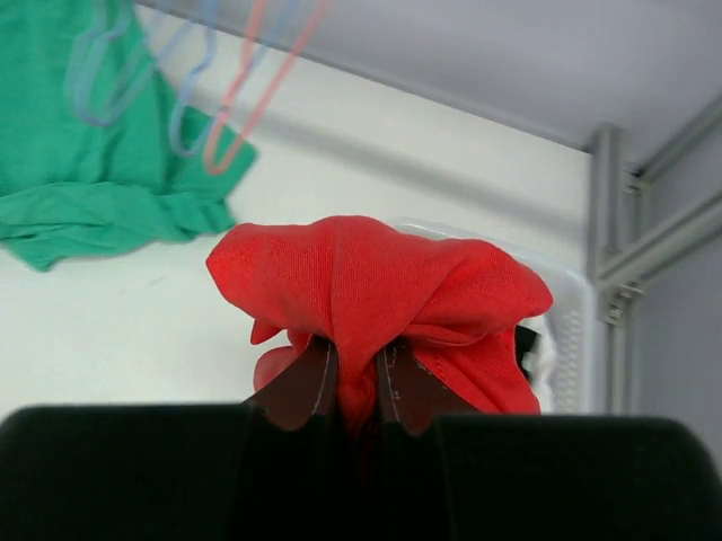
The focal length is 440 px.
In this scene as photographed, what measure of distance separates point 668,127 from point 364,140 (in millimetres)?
495

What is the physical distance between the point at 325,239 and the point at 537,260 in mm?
459

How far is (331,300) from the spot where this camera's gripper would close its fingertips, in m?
0.041

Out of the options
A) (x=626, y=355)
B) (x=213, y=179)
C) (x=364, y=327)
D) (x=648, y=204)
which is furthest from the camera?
(x=648, y=204)

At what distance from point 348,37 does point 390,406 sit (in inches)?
31.78

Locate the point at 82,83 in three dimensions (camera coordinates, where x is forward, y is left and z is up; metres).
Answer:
(0.528, 0.339, 0.233)

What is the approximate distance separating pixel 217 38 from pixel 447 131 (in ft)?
1.456

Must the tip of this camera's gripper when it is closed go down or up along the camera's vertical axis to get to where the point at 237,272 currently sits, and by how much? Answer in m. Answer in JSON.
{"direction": "up", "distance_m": 0.019}

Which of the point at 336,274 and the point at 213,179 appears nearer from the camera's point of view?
the point at 336,274

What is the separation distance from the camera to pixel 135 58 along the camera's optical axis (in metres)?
0.526

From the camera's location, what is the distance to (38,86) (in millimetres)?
526

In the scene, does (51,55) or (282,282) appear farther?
(51,55)

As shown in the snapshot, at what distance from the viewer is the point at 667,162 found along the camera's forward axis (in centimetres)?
73.2

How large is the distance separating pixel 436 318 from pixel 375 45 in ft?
2.468

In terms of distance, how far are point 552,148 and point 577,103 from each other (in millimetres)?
79

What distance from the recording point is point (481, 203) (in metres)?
0.688

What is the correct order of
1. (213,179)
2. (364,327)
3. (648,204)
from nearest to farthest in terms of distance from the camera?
(364,327) → (213,179) → (648,204)

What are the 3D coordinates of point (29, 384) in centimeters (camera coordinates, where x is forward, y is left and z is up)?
(49.7, 37.9, -12.4)

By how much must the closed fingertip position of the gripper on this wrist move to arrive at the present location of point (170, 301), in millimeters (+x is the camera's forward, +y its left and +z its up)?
(409, 243, -14)

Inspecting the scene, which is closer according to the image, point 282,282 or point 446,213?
point 282,282

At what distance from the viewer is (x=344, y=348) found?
0.108m

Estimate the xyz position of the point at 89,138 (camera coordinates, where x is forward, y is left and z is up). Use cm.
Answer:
(55.0, 34.4, 17.5)

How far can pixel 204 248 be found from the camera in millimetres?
597

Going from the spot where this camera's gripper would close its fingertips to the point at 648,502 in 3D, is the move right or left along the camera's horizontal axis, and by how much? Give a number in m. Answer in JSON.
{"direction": "right", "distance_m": 0.021}

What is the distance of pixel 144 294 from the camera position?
558 millimetres

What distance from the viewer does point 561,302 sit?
21.02 inches

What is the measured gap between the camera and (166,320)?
0.547 meters
